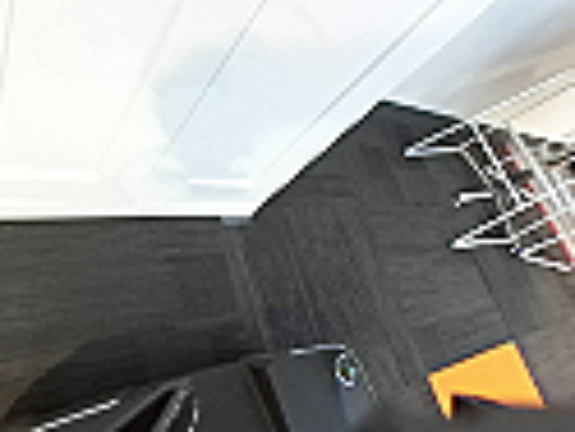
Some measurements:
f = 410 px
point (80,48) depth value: 533 mm.
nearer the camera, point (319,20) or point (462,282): Point (319,20).
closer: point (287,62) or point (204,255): Point (287,62).
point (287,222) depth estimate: 1350 mm.
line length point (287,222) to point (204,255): 345 mm.
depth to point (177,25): 557 mm.
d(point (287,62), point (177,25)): 205 mm.
